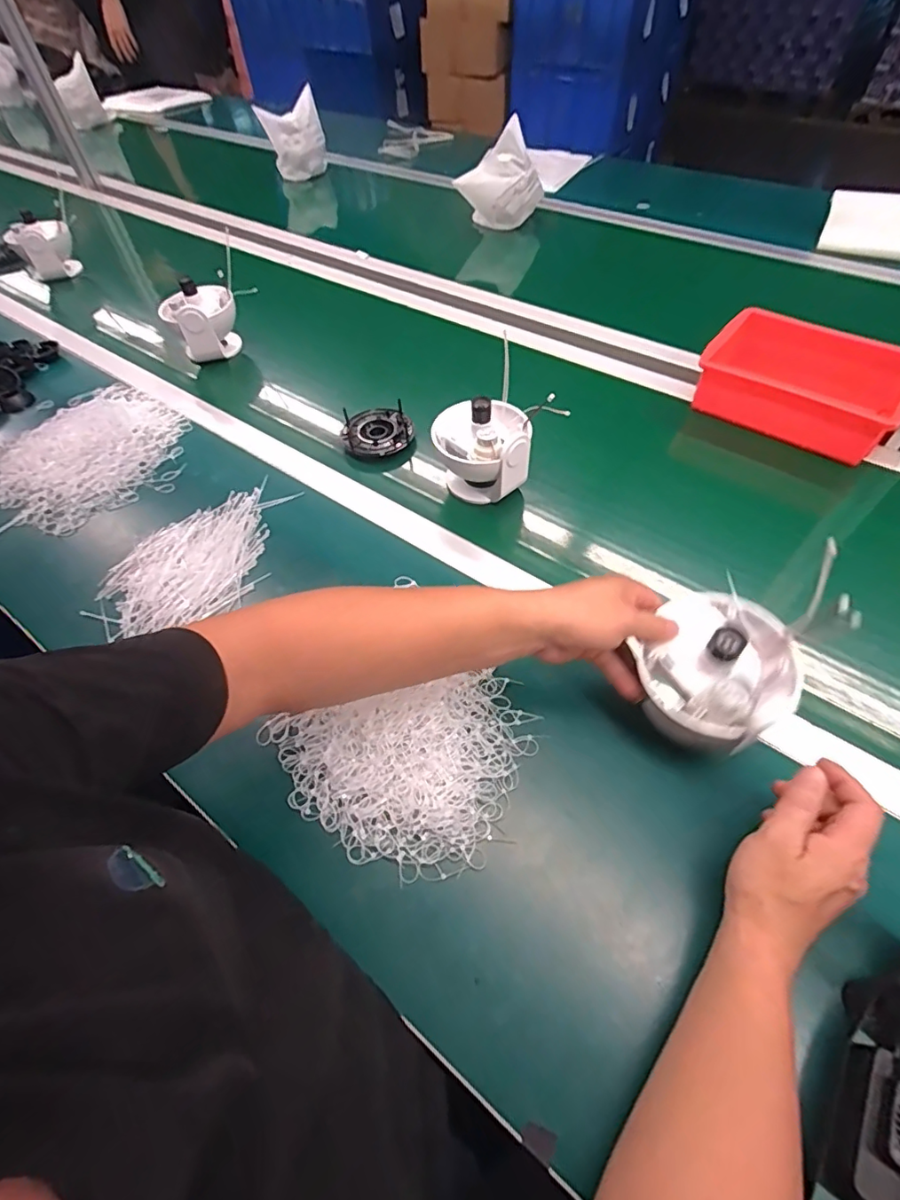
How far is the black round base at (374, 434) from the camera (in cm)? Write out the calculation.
Opposite edges: (341, 433), (414, 433)
Real size ≈ 10.4 cm
Apparent size = 414 − 341 = 73 px
Focal length ≈ 520 px
Distance from the camera = focal length × real size ÷ apparent size = 520 × 10.4 ÷ 73 = 74.1 cm
